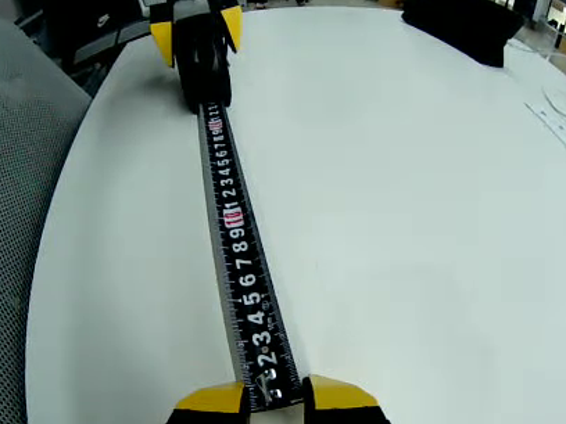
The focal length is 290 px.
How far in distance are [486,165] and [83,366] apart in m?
0.32

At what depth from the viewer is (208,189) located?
0.615ft

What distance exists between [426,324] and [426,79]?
11.68 inches

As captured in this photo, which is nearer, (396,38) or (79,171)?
(79,171)

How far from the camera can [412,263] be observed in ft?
0.50

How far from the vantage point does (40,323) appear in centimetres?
13.2

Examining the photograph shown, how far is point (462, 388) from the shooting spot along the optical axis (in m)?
0.11

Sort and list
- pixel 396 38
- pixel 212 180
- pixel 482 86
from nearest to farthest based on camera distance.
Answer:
1. pixel 212 180
2. pixel 482 86
3. pixel 396 38

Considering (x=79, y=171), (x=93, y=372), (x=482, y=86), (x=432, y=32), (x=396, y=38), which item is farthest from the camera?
(x=432, y=32)

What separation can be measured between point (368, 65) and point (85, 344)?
15.09 inches

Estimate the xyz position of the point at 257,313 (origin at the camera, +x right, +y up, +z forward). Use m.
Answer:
(-0.012, -0.048, 0.132)

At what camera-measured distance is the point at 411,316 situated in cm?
13.5

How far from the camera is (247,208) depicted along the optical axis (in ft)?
0.56

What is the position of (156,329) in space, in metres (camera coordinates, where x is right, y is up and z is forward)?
(-0.066, -0.060, 0.134)

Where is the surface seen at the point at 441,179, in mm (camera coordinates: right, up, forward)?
(118, 27, 196)

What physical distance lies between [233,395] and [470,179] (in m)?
0.22

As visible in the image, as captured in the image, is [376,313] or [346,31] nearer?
[376,313]

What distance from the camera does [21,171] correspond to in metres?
0.20

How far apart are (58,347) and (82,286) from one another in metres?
0.04

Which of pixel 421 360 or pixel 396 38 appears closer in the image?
pixel 421 360

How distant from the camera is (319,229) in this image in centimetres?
17.0

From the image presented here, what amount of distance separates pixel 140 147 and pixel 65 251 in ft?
0.36

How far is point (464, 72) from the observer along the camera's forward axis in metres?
0.34
